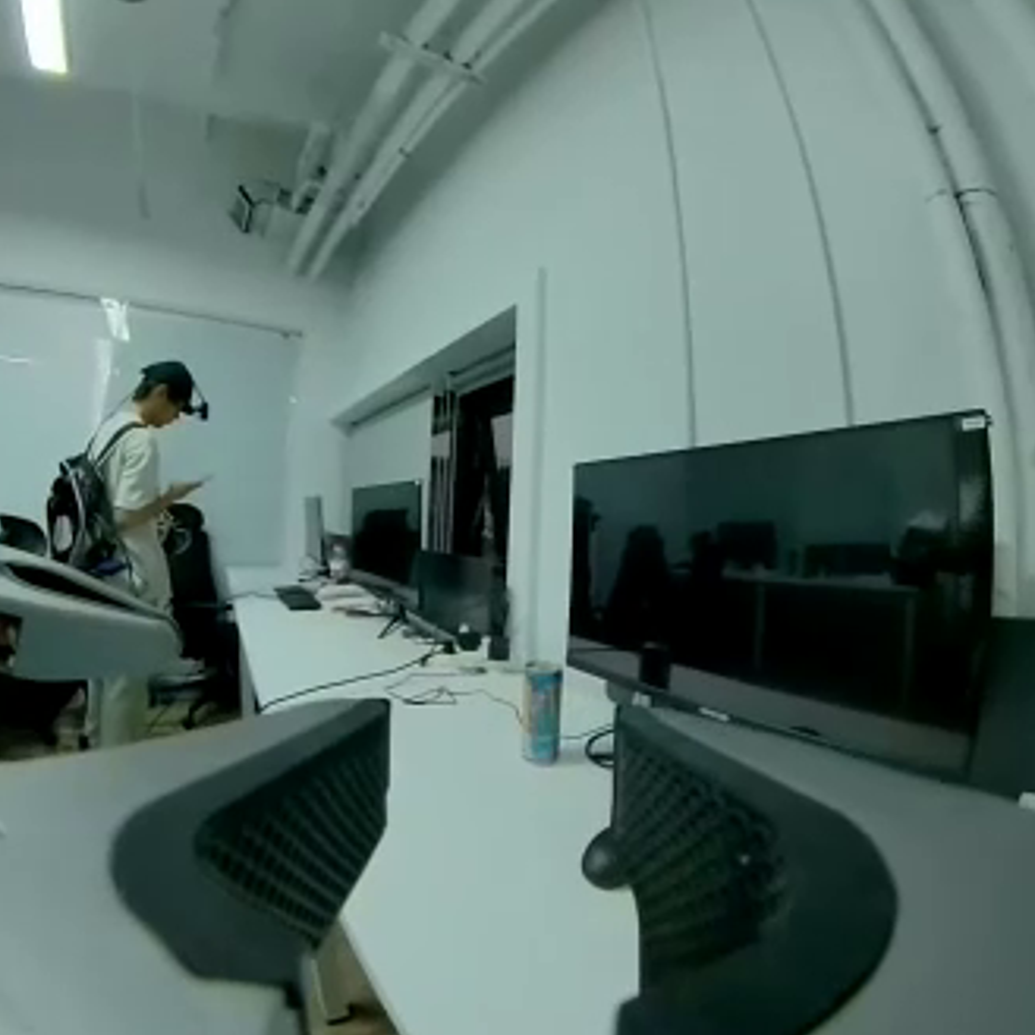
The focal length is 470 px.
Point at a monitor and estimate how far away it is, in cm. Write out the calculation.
Location: (385, 530)
Edges: (385, 486), (385, 586)
Span in the image = 586 - 486 = 100 px
True span ≈ 32.2 cm
Distance = focal length × true span / span in the image = 470 × 32.2 / 100 = 151.3 cm
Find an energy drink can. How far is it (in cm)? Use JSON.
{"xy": [539, 681], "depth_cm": 63.5}
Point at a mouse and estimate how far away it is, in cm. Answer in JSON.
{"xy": [602, 863], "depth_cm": 37.2}
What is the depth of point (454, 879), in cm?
38.0
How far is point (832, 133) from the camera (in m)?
0.64
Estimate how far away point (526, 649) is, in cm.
119.3
